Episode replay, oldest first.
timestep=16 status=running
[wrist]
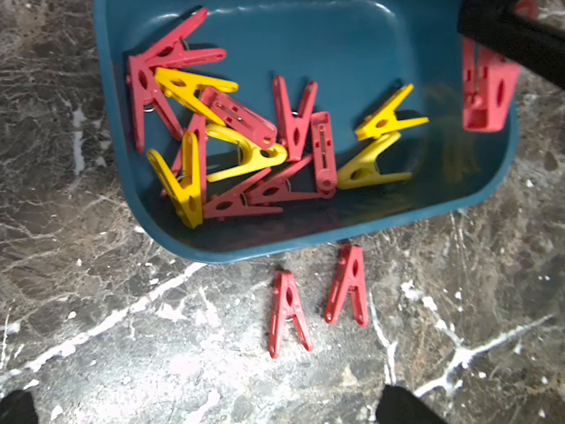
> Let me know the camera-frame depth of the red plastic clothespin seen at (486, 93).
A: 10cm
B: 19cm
B
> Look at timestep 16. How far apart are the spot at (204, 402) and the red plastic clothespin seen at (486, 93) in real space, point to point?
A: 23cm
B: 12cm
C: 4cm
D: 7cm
A
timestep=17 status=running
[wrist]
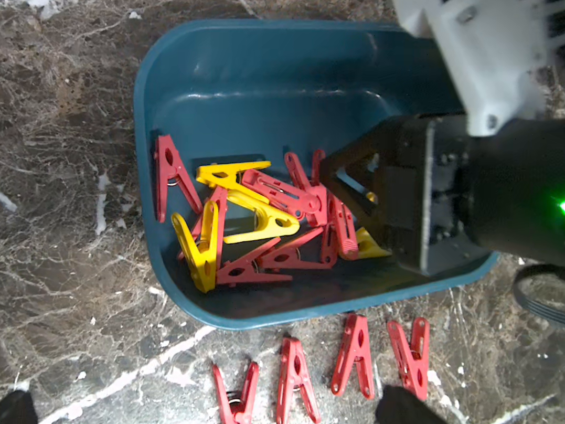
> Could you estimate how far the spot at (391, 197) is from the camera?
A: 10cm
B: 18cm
B
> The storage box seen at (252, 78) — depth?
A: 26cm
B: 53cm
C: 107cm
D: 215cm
A
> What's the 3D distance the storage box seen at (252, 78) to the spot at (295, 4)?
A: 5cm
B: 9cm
B
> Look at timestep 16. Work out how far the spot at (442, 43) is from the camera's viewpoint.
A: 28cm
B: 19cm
A
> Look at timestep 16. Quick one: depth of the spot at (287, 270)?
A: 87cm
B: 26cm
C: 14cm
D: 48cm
B
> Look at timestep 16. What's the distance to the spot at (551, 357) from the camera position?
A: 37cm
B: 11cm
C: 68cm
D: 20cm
A
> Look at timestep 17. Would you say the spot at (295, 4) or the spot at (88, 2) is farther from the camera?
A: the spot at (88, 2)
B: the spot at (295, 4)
B
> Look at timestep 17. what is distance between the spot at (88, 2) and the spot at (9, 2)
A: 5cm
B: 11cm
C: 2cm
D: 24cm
A
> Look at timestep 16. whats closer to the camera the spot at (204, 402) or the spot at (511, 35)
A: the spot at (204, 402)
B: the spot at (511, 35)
B
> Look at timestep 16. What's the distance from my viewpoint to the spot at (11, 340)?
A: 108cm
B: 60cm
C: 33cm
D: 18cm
D
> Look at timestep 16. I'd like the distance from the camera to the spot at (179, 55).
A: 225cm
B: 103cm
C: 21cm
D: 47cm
C
